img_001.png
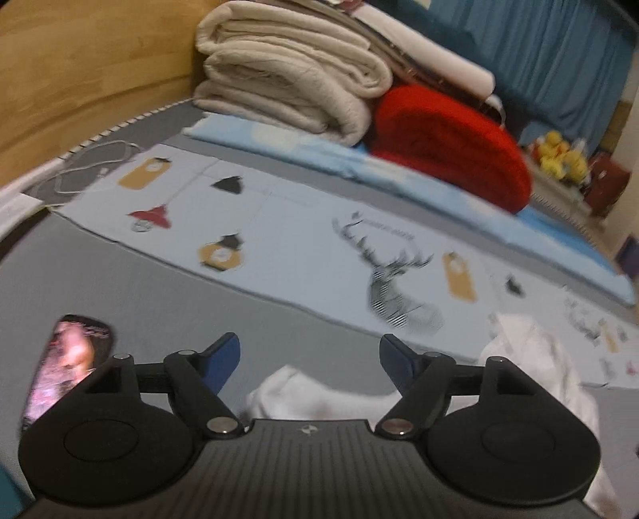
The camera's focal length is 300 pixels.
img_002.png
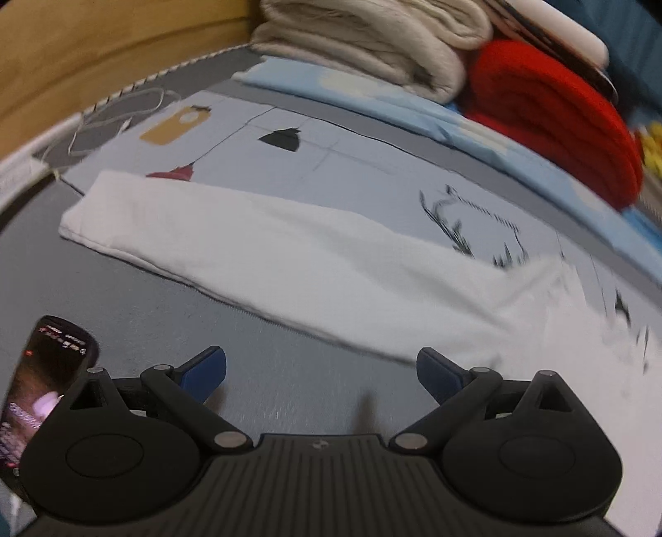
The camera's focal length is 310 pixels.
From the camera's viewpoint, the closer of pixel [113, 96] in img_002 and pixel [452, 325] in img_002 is pixel [452, 325] in img_002.
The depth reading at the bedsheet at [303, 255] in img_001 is 44.4 centimeters.
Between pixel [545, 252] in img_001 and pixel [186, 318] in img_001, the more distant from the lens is pixel [545, 252] in img_001.
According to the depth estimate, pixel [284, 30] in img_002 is 61.6 centimeters from the camera.
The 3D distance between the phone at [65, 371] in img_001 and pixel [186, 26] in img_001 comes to 94.0 centimeters.
